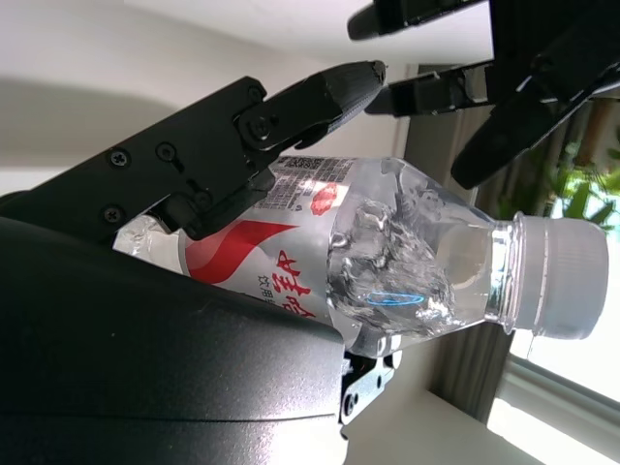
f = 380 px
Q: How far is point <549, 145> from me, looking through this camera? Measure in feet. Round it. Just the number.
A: 6
